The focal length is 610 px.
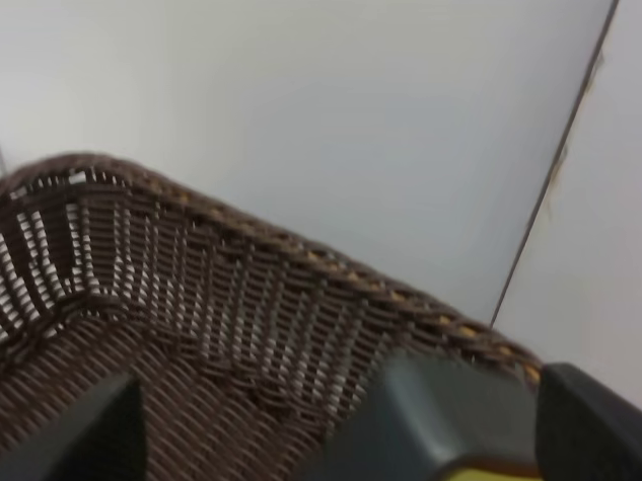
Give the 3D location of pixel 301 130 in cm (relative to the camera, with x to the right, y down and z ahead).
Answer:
(-1.3, -7.3, 40.3)

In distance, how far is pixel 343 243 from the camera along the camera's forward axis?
44.8 cm

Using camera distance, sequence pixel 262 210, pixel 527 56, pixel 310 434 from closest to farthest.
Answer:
pixel 527 56 < pixel 310 434 < pixel 262 210

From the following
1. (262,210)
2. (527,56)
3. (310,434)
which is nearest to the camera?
(527,56)

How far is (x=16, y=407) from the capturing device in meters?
0.375

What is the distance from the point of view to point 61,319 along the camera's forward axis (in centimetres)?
42.5

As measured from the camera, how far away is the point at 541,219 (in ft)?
1.136

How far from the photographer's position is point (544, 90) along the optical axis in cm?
32.1

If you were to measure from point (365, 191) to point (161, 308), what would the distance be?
162 millimetres

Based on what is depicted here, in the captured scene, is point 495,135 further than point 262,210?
No

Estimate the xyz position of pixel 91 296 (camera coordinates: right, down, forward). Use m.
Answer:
(-0.163, 0.040, 0.438)

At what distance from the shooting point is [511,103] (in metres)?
0.332

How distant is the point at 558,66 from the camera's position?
31.1 cm

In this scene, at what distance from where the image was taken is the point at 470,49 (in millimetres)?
324

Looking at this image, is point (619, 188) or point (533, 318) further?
point (533, 318)

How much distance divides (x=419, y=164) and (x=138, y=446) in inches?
11.57

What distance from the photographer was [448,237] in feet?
1.320

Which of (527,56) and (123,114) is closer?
(527,56)

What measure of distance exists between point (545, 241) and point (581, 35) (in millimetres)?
113

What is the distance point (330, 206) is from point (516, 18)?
0.582ft

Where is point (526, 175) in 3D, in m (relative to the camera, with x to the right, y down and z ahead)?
(0.118, -0.037, 0.353)

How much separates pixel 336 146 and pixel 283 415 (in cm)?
17.7

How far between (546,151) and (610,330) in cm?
11.6
